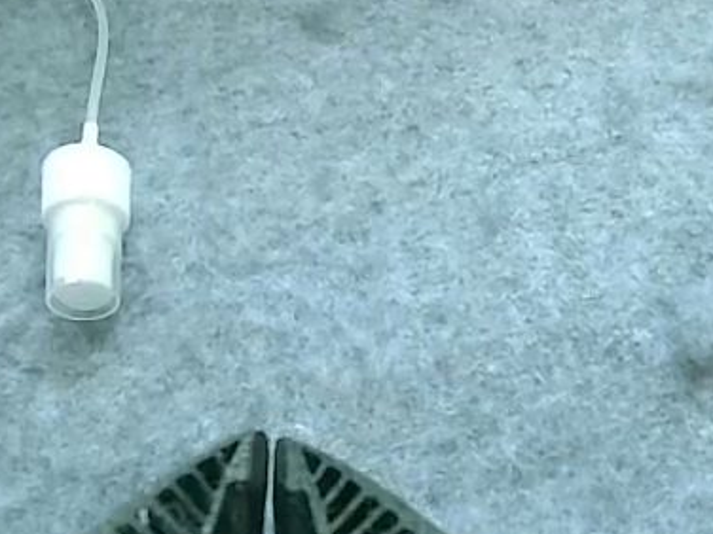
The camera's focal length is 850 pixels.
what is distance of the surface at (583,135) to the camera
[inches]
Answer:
~9.7 inches
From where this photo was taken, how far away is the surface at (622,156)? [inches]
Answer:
~9.6 inches
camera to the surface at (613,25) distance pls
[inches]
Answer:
~10.9 inches
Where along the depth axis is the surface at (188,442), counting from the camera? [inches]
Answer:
~7.5 inches
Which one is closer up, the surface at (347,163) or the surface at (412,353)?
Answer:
the surface at (412,353)
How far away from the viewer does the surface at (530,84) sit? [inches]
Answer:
~10.3 inches
